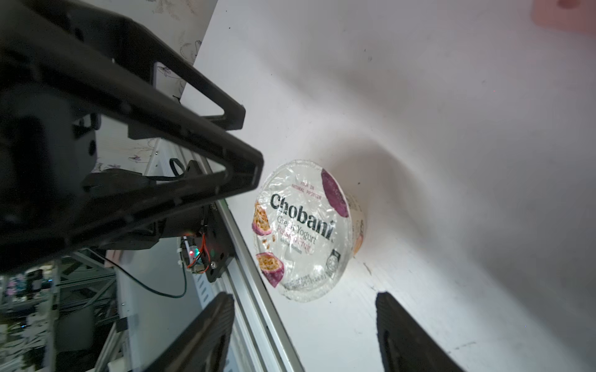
Is the spot at pixel [226, 56] or is the spot at pixel [422, 144] the farther one from the camera?
Ranking the spot at pixel [226, 56] and the spot at pixel [422, 144] by depth, the farther comes out as the spot at pixel [226, 56].
Depth of the spot at pixel [476, 142] from the viewer?
The spot at pixel [476, 142] appears at a camera distance of 13.3 centimeters.
camera to the spot at pixel [511, 79] distance pls
The camera is separated from the spot at pixel [511, 79] by 12.5 centimeters.
Guess how far the spot at pixel [487, 300] is from the lens.
The photo places the spot at pixel [487, 300] at a depth of 12.4 centimeters.
Distance, the spot at pixel [511, 79] to the spot at pixel [422, 144]?
The vector from the spot at pixel [511, 79] to the spot at pixel [422, 144] has a length of 5.6 centimeters.
How far is the spot at pixel [456, 77] from where the picture was taken?
Seen from the camera, the spot at pixel [456, 77] lies at a depth of 14.2 centimeters.
How far off is the spot at pixel [287, 104] from whoever took this picture?
The depth of the spot at pixel [287, 104] is 23.9 centimeters.
